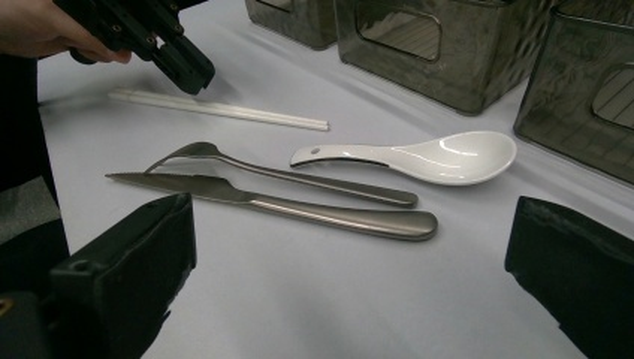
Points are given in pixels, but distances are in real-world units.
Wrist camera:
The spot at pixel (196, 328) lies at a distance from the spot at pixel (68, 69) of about 42.4 centimeters.
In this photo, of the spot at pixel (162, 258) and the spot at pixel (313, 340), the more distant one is the spot at pixel (313, 340).
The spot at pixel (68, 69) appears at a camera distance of 41.3 centimeters.
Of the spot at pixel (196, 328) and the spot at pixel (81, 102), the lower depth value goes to the spot at pixel (196, 328).
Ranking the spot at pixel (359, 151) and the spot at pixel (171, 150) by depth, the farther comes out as the spot at pixel (171, 150).
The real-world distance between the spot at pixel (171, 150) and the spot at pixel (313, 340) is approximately 18.9 centimeters.
